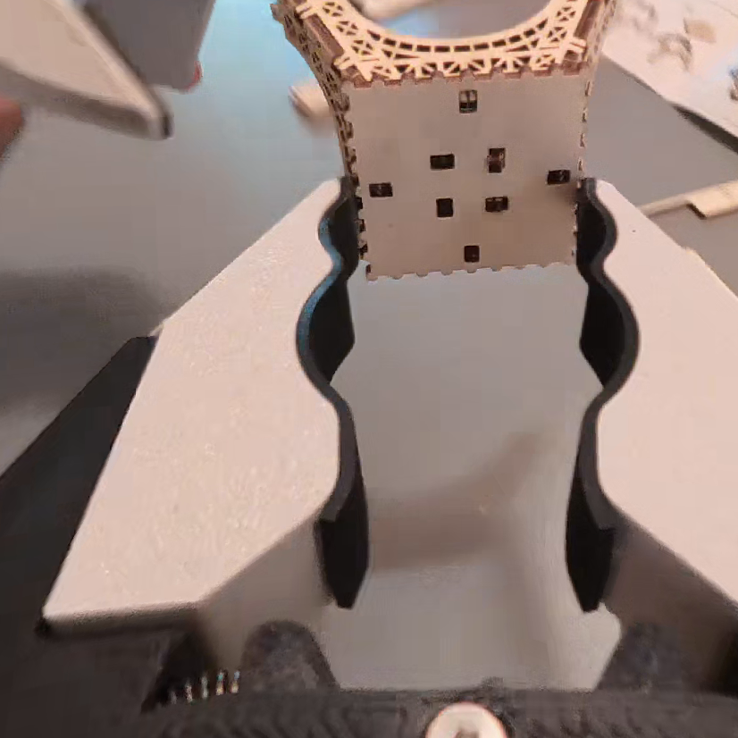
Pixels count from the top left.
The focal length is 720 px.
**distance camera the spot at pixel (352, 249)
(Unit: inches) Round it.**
5 inches

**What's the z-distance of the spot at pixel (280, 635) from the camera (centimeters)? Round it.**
7 centimeters

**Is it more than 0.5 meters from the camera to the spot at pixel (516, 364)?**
no

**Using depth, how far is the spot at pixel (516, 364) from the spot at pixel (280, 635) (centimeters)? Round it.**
18 centimeters

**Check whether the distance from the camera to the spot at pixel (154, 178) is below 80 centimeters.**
yes

